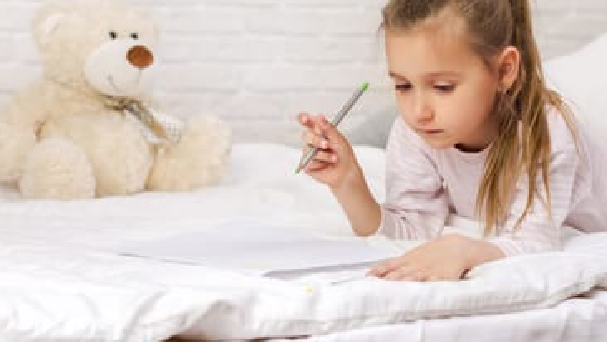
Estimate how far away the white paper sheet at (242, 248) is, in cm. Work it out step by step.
Edge pixels: (120, 253), (398, 246)
Actual size: about 33.7 cm
Size in the image = sqrt((398 - 120)^2 + (253 - 246)^2) = 278 px
Focal length: about 1060 px
Distance = focal length * actual size / size in the image = 1060 * 33.7 / 278 = 128.5 cm
